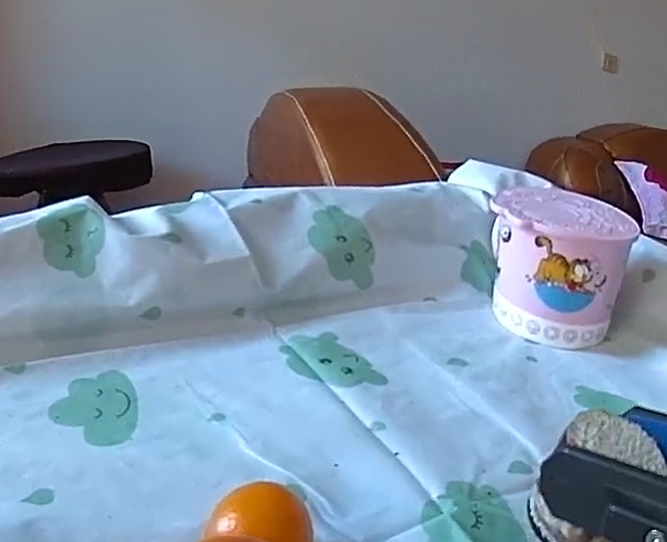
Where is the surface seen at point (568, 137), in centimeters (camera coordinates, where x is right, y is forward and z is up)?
(105.2, 256.7, 62.9)

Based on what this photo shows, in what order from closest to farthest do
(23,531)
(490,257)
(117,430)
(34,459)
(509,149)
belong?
(23,531) < (34,459) < (117,430) < (490,257) < (509,149)

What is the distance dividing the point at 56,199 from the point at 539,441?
1.924 m

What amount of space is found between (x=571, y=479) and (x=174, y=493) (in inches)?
6.04

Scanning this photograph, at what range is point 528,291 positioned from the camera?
1.263 feet

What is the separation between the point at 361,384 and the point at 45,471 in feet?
0.529

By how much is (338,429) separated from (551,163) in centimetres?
245.0

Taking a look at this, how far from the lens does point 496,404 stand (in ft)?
1.010

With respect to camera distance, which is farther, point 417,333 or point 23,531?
point 417,333

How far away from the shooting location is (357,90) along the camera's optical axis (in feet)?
5.064

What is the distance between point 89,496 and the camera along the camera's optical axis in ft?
0.699

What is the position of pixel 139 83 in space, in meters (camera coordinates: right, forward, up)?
(-0.730, 2.293, 0.776)

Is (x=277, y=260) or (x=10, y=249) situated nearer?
(x=10, y=249)

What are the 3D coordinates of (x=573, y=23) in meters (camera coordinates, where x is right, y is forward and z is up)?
(1.115, 2.503, 1.168)

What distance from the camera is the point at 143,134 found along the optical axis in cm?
235.6

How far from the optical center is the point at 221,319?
0.363m

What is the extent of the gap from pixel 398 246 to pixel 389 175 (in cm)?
89.4

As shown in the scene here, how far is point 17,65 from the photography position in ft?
7.034

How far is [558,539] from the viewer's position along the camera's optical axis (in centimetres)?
14.2

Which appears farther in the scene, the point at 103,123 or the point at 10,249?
the point at 103,123

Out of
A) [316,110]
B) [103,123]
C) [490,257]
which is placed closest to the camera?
[490,257]

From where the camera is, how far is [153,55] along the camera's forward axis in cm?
227.1

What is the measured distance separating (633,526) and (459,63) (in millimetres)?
2616
